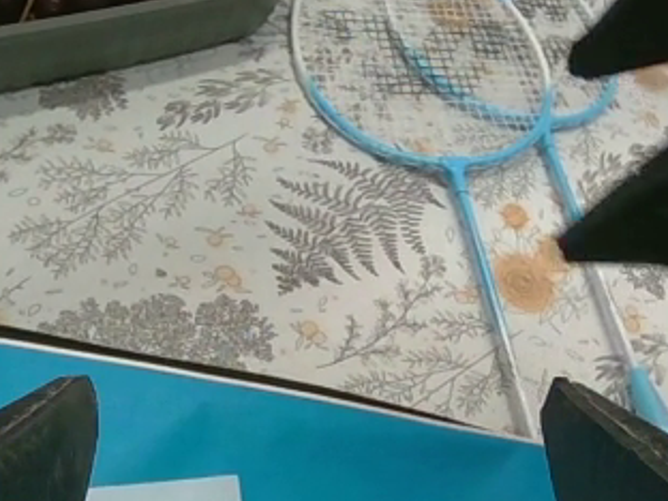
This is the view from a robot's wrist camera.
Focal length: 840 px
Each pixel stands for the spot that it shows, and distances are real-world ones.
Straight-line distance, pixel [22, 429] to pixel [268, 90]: 0.497 meters.
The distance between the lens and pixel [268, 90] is 0.594 meters.
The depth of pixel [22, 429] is 0.116 meters.
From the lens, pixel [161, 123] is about 0.551 meters away.
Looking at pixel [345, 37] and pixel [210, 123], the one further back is pixel [345, 37].
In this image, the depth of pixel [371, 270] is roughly 0.524 meters.
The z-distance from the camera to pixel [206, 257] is 0.498 meters.
